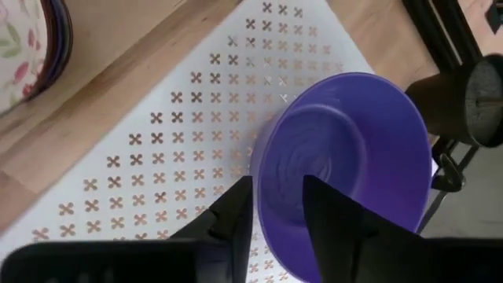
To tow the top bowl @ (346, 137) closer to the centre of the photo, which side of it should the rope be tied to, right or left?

left

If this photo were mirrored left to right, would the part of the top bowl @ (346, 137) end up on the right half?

no

